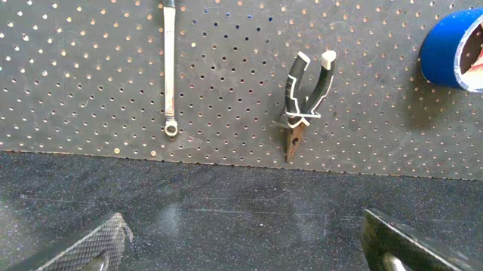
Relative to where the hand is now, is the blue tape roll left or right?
Right

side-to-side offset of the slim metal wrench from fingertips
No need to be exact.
10 cm left

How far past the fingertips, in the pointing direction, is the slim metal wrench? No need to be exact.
23 cm

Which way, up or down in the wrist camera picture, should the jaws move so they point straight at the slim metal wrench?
Up

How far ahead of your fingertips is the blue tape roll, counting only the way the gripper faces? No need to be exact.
25 cm

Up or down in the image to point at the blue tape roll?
Up

